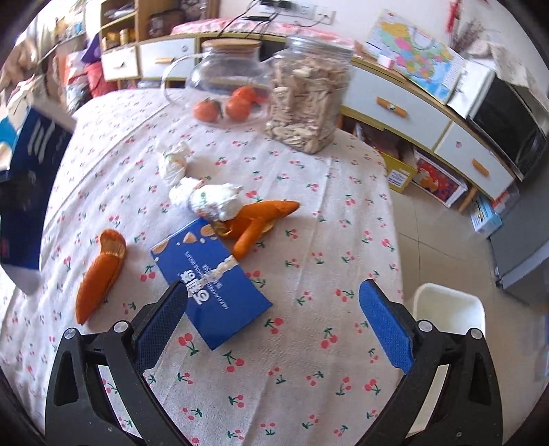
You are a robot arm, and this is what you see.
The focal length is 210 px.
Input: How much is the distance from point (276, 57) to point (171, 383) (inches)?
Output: The distance from point (276, 57) to point (171, 383) is 13.2 inches.
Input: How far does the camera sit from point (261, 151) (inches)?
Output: Point (261, 151) sits 10.2 inches from the camera.
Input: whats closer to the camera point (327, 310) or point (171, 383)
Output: Between point (327, 310) and point (171, 383), the one closer to the camera is point (171, 383).
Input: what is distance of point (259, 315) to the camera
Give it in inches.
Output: From where the picture was taken, point (259, 315) is about 5.9 inches away.
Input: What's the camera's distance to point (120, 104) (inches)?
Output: From where the picture was taken, point (120, 104) is about 12.3 inches away.
